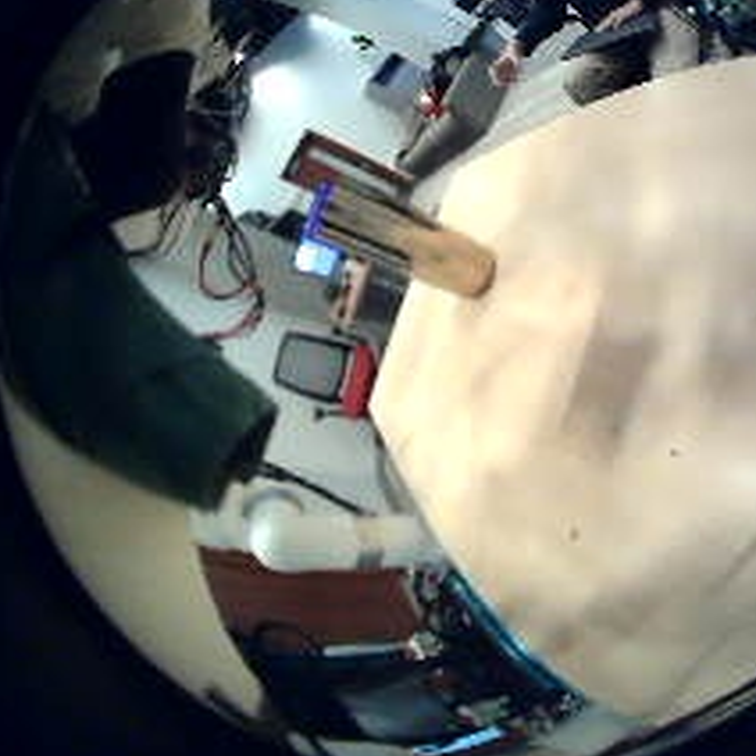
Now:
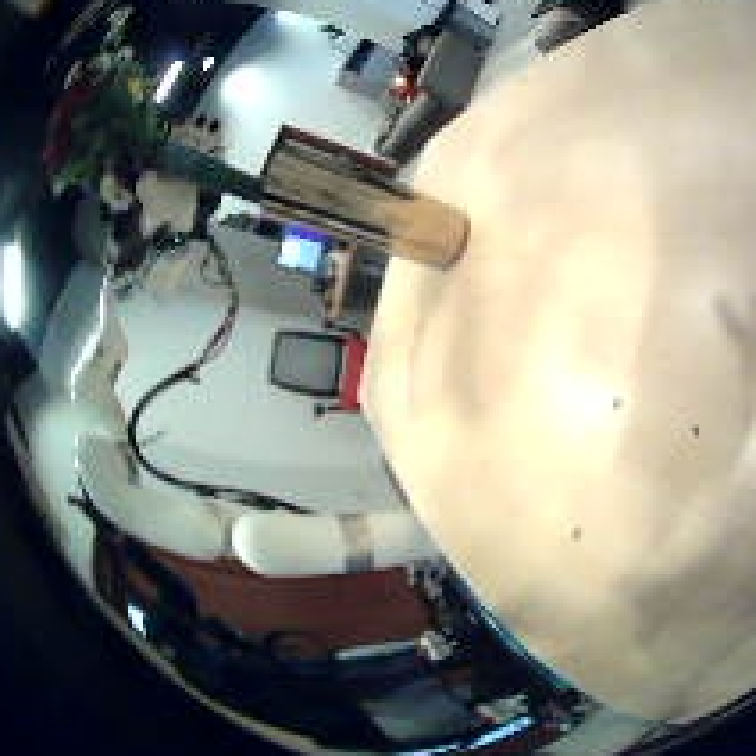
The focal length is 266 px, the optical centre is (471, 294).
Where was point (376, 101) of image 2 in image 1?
[400, 115]
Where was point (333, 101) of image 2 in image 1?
[358, 110]
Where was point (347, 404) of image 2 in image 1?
[348, 410]
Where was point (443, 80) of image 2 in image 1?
[468, 101]
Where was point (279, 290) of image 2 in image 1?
[292, 292]
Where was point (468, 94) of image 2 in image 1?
[492, 118]
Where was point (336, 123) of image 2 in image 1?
[360, 132]
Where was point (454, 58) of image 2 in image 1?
[480, 80]
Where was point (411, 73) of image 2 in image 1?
[438, 92]
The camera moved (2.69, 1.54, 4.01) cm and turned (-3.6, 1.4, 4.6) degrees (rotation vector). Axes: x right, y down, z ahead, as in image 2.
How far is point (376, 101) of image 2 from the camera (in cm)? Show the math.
In image 1: (400, 115)
Lens distortion: too large to triangulate
Depth by eye: about 326.8 cm
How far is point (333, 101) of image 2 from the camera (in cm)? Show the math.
In image 1: (358, 110)
Lens distortion: too large to triangulate
Depth by eye: about 295.8 cm
